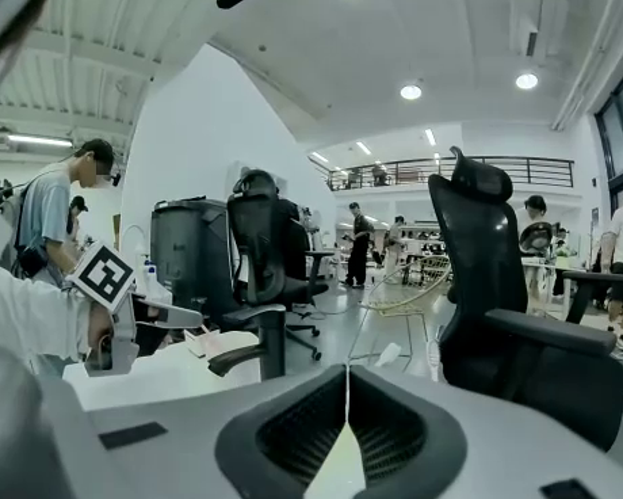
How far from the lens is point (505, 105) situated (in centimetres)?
309.4

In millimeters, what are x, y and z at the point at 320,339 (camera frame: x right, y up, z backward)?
(55, -724, -1561)

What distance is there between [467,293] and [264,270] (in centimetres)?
104.1

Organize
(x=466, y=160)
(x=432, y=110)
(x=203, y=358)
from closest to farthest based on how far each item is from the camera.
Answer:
(x=203, y=358)
(x=466, y=160)
(x=432, y=110)

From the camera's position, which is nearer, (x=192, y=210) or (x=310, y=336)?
(x=192, y=210)

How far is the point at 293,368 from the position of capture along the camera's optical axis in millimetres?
1144

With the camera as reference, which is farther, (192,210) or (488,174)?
(192,210)

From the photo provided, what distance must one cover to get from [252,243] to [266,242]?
126 millimetres

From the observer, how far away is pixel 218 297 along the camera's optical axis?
1.52 meters

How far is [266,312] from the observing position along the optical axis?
277 mm

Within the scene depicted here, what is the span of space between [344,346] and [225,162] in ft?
8.65

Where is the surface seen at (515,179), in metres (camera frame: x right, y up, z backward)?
(4.871, 1.870, -3.399)

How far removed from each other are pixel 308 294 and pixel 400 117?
5803mm

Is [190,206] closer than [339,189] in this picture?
Yes

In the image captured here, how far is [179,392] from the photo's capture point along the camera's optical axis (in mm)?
306

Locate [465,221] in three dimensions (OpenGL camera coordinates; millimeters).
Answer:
(476, 96, -527)

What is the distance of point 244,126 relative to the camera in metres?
2.80

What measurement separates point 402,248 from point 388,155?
3.25 meters

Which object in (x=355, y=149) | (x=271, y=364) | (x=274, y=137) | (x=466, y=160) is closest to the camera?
(x=271, y=364)

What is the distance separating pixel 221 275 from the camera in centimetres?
154.0

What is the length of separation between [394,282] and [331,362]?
340.9cm

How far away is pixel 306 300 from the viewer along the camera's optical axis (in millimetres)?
1260

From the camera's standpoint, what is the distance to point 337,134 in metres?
5.87
